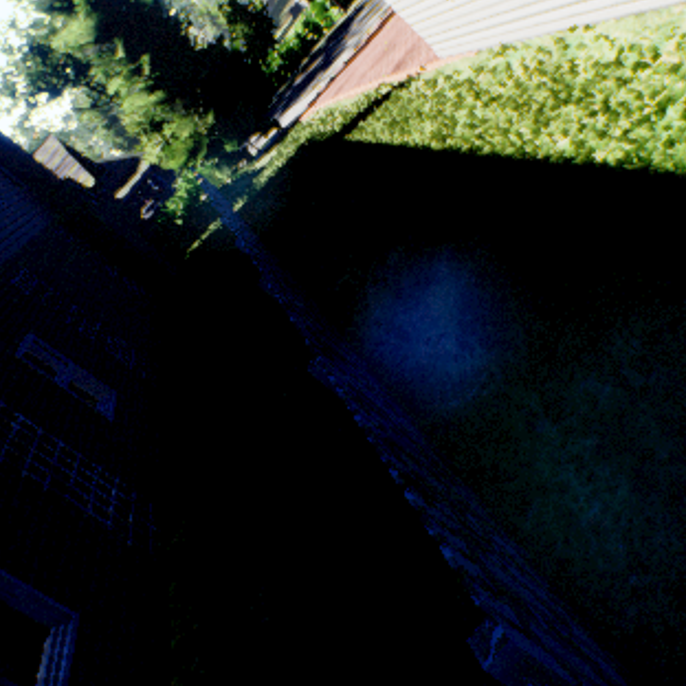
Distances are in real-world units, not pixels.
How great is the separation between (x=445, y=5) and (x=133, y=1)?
23361 mm

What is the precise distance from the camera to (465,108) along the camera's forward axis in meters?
9.42

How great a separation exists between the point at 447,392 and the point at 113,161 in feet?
178

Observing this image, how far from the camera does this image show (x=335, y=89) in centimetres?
2189

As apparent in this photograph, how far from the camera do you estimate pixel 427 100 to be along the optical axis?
10994 mm

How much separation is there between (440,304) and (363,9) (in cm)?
3779

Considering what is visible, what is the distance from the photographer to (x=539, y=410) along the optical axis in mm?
4801

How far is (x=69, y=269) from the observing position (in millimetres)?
14360

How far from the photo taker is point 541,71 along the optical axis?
8.28m

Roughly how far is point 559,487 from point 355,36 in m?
34.6

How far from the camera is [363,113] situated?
15.0 m

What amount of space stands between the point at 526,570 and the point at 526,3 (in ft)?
24.9

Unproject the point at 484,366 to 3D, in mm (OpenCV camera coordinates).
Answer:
(1090, 146, 5554)

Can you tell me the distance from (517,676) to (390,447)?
1.51 meters

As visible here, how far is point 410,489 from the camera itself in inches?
127

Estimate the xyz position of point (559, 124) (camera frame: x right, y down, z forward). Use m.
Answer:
(2.20, -2.25, 7.01)

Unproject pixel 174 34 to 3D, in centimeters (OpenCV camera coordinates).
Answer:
(-672, -1237, 2648)

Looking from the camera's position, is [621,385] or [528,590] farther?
[621,385]

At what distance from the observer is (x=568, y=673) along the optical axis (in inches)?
97.2
